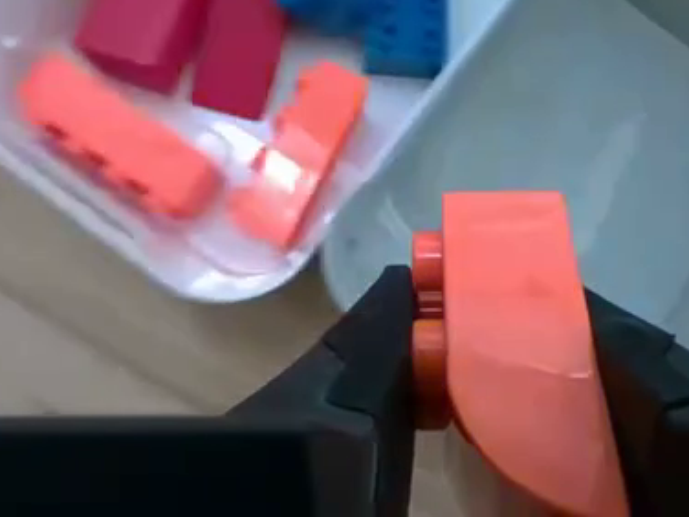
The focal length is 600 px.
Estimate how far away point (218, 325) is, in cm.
22.1
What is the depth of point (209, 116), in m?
0.229
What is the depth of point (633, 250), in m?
0.250
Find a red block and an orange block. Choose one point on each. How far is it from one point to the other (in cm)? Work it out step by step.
Red block: at (142, 30), depth ≈ 20.4 cm
Orange block: at (96, 125), depth ≈ 19.3 cm
Difference across the image ≈ 3.5 cm
Depth difference = 20.4 − 19.3 = 1.1 cm
Distance = √(difference across the image² + depth difference²) = √(3.5² + 1.1²) = 3.7 cm
